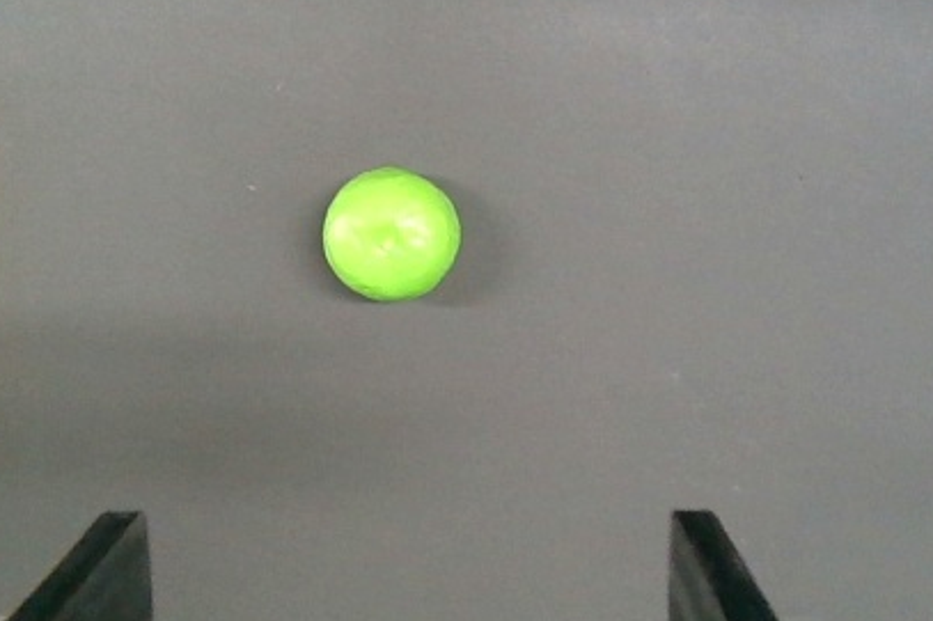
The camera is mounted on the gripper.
### What's the grasp width for the apple?
~7.8 cm

### Let me know the depth of the apple.
~48.2 cm

